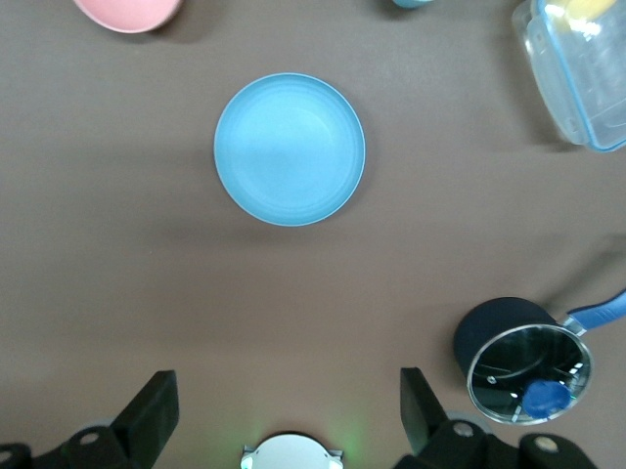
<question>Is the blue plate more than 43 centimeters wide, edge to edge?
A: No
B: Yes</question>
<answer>A</answer>
